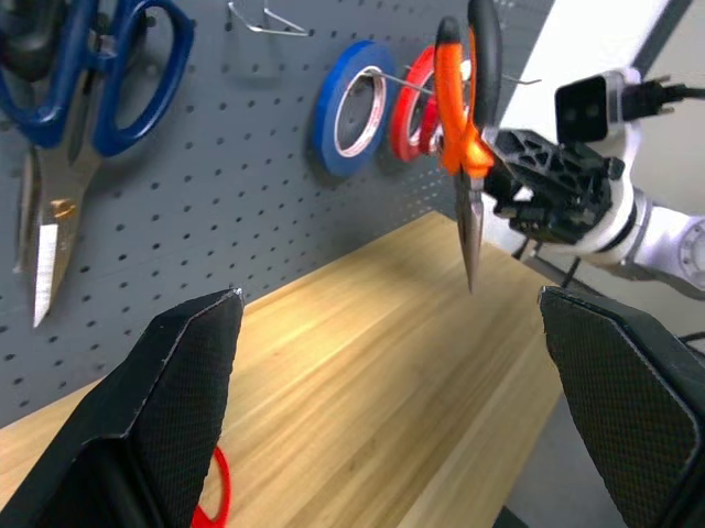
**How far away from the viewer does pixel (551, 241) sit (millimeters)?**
I'd say 310mm.

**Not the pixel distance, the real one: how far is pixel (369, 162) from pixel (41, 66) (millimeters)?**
It comes to 327mm.

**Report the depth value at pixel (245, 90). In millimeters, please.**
The camera is 287mm from pixel (245, 90).

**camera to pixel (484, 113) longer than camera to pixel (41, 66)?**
yes

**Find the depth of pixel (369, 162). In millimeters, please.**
The camera is 466mm from pixel (369, 162).

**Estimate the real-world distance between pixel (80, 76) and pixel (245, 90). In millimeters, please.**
Around 121mm, point to point.

